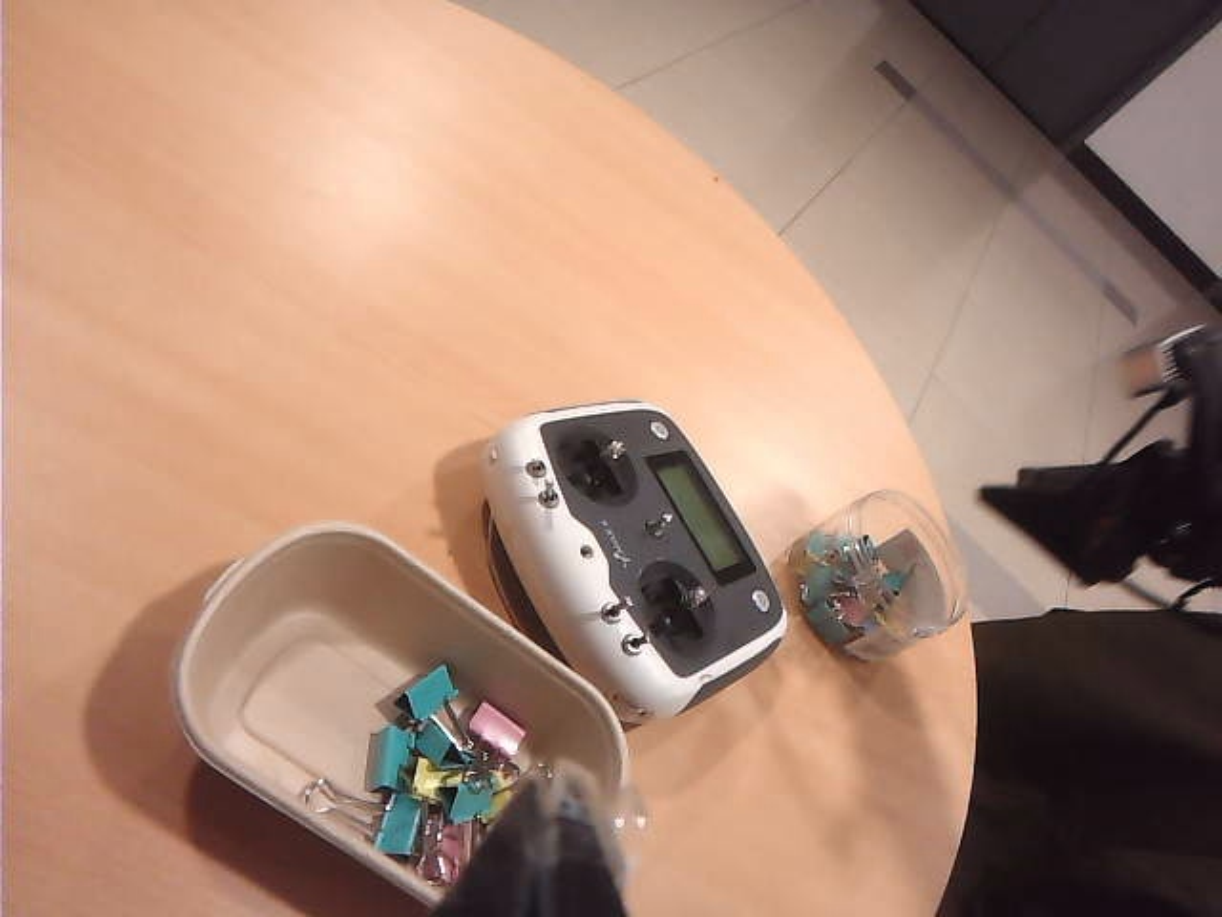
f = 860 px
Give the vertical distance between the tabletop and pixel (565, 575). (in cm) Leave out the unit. 5.5
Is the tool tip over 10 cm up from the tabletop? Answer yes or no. yes
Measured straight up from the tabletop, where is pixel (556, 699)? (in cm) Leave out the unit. 3.5
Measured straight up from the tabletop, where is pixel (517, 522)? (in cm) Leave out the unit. 4.5
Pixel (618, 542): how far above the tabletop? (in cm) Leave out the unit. 6.0
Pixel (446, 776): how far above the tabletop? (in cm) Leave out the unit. 2.4
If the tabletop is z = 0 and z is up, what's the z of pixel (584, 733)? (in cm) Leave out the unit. 3.4
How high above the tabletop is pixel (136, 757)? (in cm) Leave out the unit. 0.0
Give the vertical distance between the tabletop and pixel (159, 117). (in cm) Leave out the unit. 0.0
